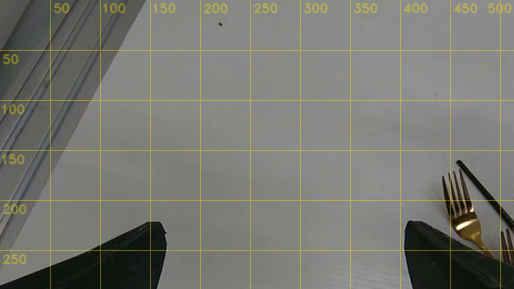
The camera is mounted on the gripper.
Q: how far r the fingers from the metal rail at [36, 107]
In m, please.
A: 0.333
